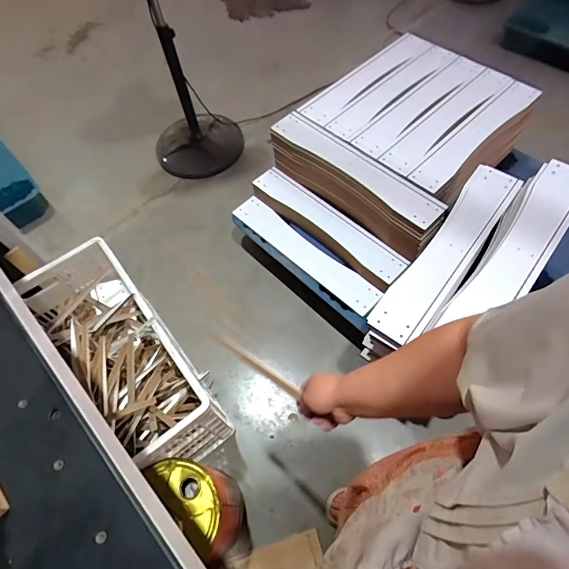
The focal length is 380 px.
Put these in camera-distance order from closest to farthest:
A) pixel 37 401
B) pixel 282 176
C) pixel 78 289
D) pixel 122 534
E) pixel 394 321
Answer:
pixel 122 534 < pixel 37 401 < pixel 394 321 < pixel 78 289 < pixel 282 176

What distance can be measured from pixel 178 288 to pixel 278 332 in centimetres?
41.8

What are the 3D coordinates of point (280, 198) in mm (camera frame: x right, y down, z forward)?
(-15, -302, 1359)

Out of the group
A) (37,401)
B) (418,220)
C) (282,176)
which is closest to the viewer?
(37,401)

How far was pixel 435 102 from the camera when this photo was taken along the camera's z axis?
150.3 centimetres

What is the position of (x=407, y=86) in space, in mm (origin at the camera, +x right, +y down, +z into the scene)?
(488, -782, 1526)

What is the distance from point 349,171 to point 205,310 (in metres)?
0.731

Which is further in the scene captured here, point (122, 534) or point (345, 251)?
point (345, 251)

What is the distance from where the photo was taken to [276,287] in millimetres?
1493

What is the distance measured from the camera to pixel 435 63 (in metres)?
1.492

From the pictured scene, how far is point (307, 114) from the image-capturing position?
1.280 meters

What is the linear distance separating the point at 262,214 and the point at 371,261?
17.17 inches

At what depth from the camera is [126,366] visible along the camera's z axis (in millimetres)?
1054

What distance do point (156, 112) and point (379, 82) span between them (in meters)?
1.003

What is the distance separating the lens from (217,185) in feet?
5.382

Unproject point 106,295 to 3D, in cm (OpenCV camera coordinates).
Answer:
(-57.6, 3.7, 124.8)

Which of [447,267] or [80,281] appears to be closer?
[447,267]

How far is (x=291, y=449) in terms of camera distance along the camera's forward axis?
120.7 centimetres

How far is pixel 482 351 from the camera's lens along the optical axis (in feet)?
1.055

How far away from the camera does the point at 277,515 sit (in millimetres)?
1130

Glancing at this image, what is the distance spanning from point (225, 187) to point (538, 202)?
112.5 cm

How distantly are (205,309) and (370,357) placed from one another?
0.656m

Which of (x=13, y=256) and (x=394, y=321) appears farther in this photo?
(x=13, y=256)
